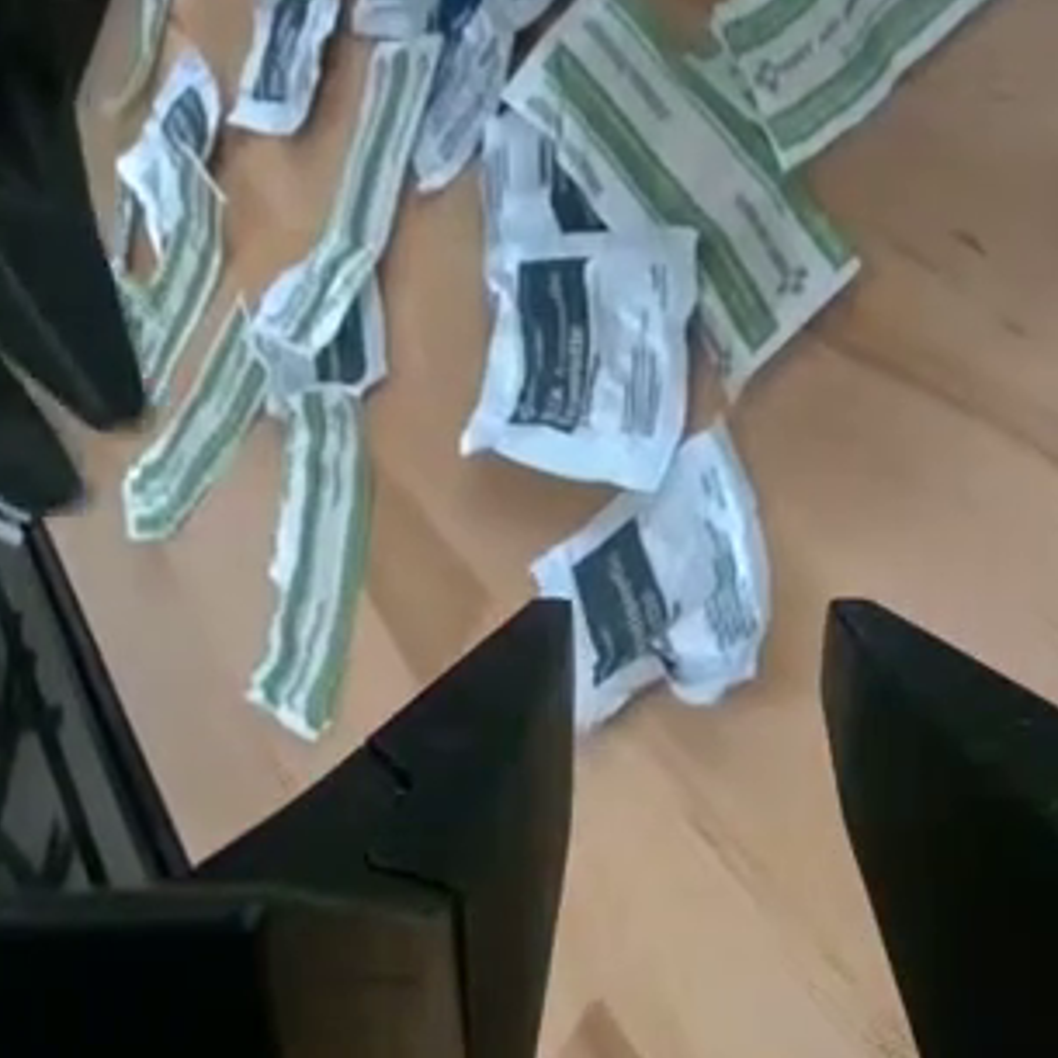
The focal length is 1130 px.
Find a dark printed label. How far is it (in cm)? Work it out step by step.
Position in the image: (553, 279)
Endpoints: (551, 424), (559, 261)
Size in the image = √((559 − 551)² + (424 − 261)²) = 163 px
Physical size ≈ 3.3 cm
Depth = focal length × physical size ÷ size in the image = 1130 × 3.3 ÷ 163 = 22.9 cm
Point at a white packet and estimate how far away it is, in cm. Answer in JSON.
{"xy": [660, 574], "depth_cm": 20.3}
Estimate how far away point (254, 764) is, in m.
0.29
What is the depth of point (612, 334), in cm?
22.0
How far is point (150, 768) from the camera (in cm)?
33.4
